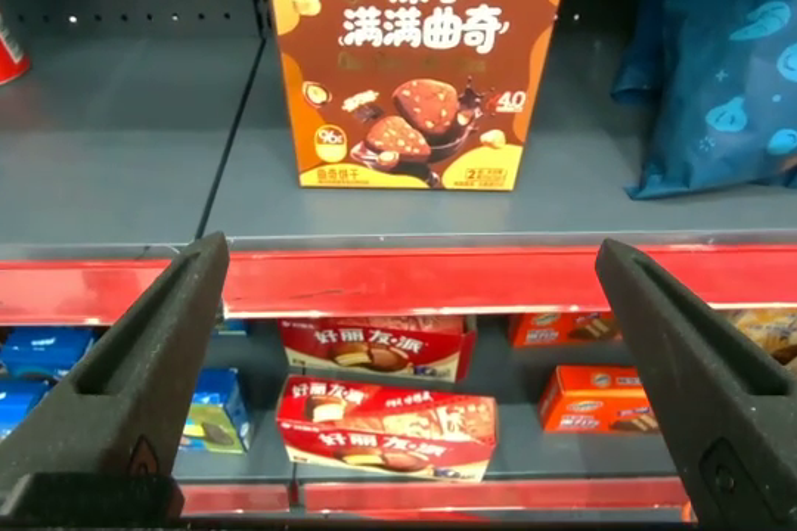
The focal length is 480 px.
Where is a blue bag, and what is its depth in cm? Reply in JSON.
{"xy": [746, 89], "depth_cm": 25.5}
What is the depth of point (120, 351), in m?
0.083
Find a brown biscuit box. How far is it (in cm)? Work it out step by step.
Location: (413, 89)
Edges: (287, 95), (536, 95)
Size in pixels = 536 - 287 = 249 px
Actual size: about 13.2 cm
Depth = focal length * actual size / size in pixels = 480 * 13.2 / 249 = 25.4 cm
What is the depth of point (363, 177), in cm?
29.8
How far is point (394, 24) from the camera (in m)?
0.228
